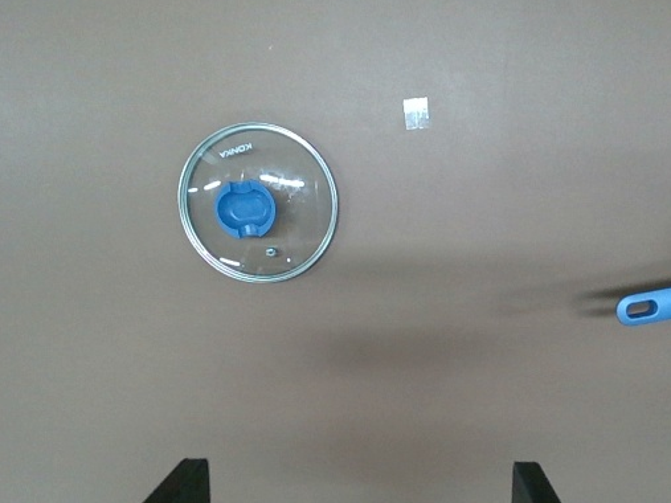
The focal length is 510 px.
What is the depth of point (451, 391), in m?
0.588
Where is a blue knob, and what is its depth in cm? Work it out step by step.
Location: (246, 211)
Opposite edges: (215, 211), (274, 207)
Size in pixels = √((274 - 215)² + (211 - 207)²) = 59 px
Physical size ≈ 5.9 cm
Depth = focal length · physical size / size in pixels = 510 · 5.9 / 59 = 51.0 cm
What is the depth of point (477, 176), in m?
0.538
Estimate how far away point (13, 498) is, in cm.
63.9
